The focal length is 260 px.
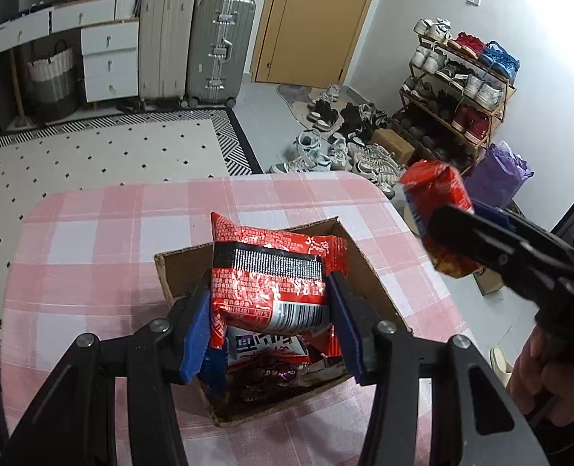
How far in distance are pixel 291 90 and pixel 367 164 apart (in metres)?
1.07

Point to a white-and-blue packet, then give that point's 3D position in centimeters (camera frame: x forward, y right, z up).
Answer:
(263,344), at (20.8, -1.8, -9.4)

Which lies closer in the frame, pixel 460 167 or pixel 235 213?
pixel 235 213

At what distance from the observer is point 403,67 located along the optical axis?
1.66 m

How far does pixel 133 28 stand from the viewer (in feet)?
2.92

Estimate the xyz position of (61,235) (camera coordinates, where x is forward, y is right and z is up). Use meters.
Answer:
(0.288, -0.335, -0.014)

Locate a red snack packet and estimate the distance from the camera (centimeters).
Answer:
(270, 281), 11.8 centimeters

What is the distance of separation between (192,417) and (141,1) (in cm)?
162.0

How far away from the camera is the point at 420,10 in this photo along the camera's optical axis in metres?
1.27

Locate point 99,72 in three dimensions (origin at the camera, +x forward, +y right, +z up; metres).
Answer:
(0.992, -1.060, 0.885)

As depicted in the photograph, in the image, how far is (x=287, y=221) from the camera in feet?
1.39

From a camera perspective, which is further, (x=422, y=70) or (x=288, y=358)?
(x=422, y=70)

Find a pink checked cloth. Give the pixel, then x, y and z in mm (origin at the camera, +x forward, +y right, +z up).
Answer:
(102, 234), at (316, -267, -8)

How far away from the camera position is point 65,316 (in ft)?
0.75

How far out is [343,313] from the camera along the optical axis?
0.10 metres

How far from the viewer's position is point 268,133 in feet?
4.71

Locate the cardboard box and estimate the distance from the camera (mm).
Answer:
(360, 264), 284 mm

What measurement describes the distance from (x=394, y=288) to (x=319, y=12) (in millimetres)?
2208

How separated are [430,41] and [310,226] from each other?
5.521 feet

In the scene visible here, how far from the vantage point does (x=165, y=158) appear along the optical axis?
43.13 inches
